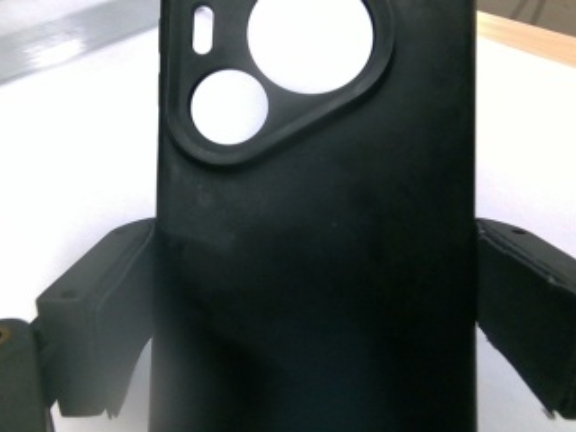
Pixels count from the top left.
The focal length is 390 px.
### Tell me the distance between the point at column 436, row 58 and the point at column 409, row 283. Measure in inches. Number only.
1.9

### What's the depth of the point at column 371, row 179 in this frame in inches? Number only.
3.2

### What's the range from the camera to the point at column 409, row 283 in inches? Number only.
3.2

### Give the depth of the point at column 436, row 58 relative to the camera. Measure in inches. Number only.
3.2

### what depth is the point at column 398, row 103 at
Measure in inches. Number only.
3.2

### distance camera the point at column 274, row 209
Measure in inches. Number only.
3.2

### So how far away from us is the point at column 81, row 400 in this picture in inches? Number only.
2.6

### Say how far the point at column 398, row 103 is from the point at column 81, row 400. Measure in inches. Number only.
3.2

